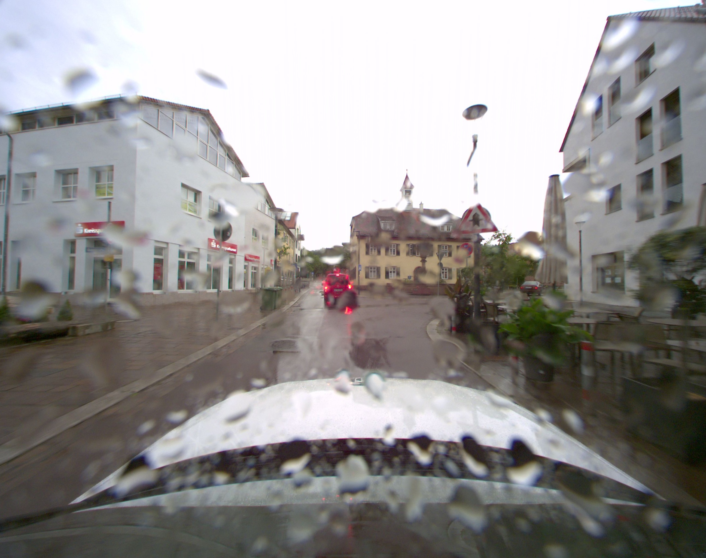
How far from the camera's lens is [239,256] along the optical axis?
65.5ft

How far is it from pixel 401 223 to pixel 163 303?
3066 cm

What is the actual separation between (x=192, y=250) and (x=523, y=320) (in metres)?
17.2

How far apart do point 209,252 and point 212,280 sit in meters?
1.89

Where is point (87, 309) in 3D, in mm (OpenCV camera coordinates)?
(-13235, 1562, 12917)

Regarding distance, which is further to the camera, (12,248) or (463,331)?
(12,248)

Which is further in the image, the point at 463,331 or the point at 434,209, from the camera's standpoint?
the point at 463,331

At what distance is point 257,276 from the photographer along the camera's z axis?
1099 inches

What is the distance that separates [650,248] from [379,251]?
108ft

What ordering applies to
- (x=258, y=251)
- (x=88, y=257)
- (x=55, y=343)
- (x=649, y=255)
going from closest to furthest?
(x=649, y=255) < (x=55, y=343) < (x=88, y=257) < (x=258, y=251)

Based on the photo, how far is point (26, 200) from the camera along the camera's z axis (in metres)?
14.3

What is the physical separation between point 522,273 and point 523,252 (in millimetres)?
414

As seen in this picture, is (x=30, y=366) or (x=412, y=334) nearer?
(x=30, y=366)

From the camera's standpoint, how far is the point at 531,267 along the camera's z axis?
204 inches

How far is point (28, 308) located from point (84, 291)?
726cm

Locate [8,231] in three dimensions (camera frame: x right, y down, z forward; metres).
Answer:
(-18.14, -2.34, 13.71)

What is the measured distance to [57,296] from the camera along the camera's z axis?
42.8 ft

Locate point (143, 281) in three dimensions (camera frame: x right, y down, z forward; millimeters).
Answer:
(-10378, 184, 12780)

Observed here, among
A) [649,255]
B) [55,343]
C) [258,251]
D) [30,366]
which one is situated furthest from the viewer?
[258,251]

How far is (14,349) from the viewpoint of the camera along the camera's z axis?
533 cm

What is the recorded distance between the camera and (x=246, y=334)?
7369 mm

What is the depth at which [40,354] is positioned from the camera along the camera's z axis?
5001 millimetres

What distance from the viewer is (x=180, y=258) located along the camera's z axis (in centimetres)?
1550
